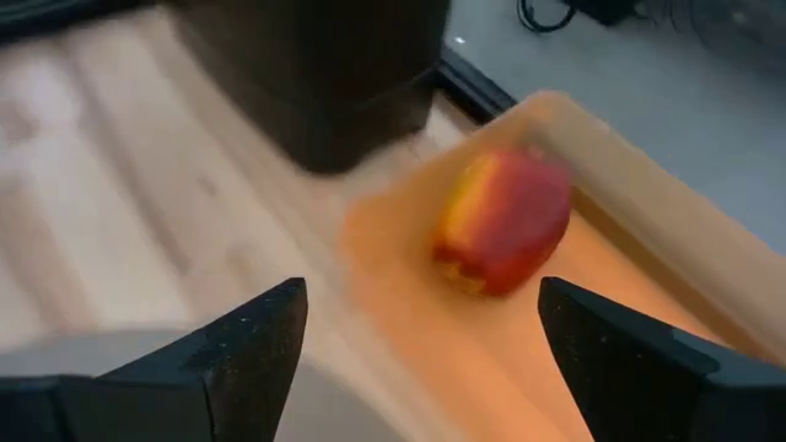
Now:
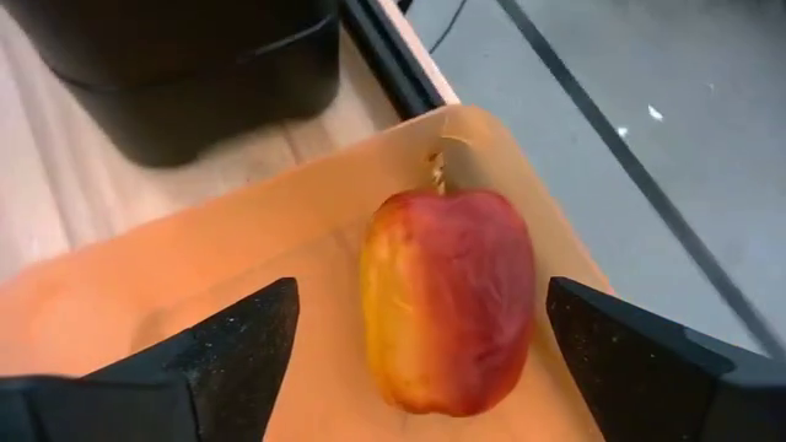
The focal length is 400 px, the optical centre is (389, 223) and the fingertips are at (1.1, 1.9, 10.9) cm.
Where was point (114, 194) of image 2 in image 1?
[304, 196]
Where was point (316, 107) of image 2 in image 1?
[421, 123]
